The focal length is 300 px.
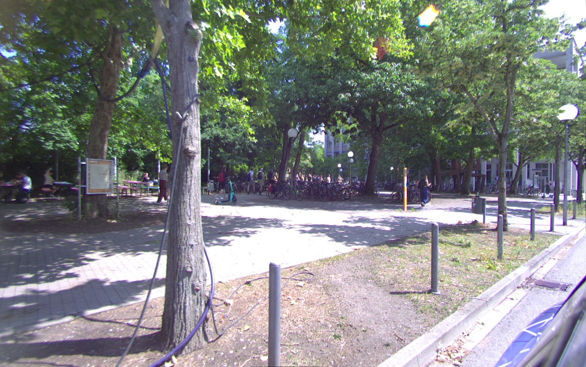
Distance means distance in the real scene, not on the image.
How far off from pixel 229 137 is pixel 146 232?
704 inches

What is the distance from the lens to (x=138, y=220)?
858cm

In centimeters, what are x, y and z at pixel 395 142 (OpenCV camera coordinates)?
(1342, -449, 3822)

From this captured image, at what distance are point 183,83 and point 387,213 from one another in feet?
34.2

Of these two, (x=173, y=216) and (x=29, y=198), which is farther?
(x=29, y=198)

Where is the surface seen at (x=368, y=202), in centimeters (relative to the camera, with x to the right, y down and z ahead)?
(435, 119, 1659)

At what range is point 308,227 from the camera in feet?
25.9

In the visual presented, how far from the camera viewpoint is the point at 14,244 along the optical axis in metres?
5.40

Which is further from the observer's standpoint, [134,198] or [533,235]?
[134,198]

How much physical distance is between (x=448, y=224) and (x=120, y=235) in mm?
8931

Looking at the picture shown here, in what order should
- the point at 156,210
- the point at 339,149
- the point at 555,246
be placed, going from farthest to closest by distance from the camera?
the point at 339,149, the point at 156,210, the point at 555,246

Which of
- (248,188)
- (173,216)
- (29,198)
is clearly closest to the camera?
(173,216)

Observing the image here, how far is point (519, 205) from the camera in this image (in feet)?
56.1

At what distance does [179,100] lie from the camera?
2394mm

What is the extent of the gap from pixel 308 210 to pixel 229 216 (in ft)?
11.1

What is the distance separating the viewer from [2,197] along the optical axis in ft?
44.1

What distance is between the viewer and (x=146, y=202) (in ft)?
45.7

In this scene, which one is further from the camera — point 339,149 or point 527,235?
point 339,149

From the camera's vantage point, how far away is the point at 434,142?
35.5 meters

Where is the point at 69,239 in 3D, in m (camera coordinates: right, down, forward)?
(-4.42, 1.14, 6.10)

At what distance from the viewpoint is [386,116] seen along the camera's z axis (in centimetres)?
2005

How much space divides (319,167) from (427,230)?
219 ft

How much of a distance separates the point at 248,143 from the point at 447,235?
63.4ft
